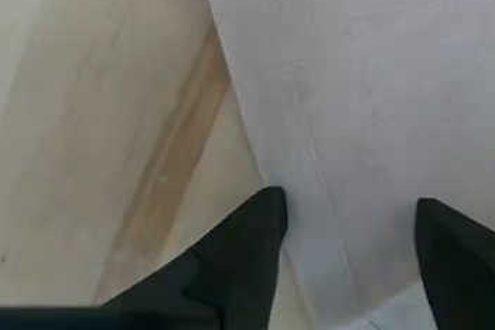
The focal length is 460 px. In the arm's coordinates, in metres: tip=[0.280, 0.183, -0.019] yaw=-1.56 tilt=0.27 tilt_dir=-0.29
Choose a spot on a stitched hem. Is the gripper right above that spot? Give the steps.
Stitched hem: pixel (304, 230)
Going straight down, the gripper lands at: (349, 210)
Error right in the image ≈ -0.011 m
Error up in the image ≈ -0.002 m
Image right, in the arm's axes = (cos(yaw), sin(yaw)) = (cos(-1.56), sin(-1.56)) = (0.011, -1.000)
Image up, in the arm's axes = (-sin(yaw), cos(yaw)) = (1.000, 0.011)
Move = error right · image right + error up · image up = -0.011 · (0.011, -1.000) + (-0.002) · (1.000, 0.011) = (-0.002, 0.011) m
New position = tip + move = (0.280, 0.183) + (-0.002, 0.011) = (0.278, 0.194) m
Distance to move = √((-0.002)² + 0.011²) = 0.011 m
Lined up (within 0.02 m)? 0.011 < 0.02, so yes
